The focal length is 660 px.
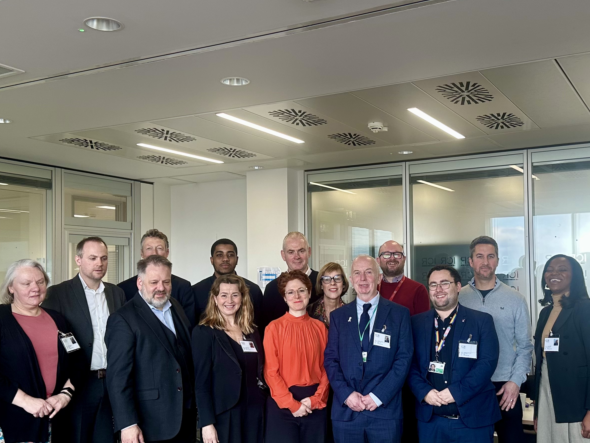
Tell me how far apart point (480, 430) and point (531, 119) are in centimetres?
339

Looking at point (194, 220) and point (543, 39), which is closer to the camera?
point (543, 39)

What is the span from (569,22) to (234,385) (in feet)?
8.88

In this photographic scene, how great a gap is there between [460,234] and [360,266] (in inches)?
172

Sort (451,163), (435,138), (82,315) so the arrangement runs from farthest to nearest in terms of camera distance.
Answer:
(451,163)
(435,138)
(82,315)

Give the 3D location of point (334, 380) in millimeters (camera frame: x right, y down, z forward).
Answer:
(221, 882, 3647)

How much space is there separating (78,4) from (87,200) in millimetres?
5782

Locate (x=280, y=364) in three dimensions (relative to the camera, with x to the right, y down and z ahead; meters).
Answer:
(-0.09, 0.82, 3.80)

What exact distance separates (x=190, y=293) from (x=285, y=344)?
4.96 feet

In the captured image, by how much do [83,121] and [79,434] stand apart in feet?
9.82

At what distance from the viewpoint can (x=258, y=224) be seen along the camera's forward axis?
8.83m

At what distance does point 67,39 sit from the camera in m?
3.85

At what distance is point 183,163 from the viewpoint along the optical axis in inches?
318

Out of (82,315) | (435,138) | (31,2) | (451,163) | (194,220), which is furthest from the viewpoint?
(194,220)

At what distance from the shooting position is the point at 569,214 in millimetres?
7225

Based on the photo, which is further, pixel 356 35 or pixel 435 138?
pixel 435 138

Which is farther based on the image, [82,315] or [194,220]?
[194,220]

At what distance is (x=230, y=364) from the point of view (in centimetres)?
371

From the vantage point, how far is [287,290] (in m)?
3.88

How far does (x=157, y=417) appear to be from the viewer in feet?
11.7

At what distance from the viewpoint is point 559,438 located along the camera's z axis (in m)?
3.80

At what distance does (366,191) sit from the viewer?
8.50 metres

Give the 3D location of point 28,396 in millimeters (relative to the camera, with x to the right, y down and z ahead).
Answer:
(-1290, 847, 3215)
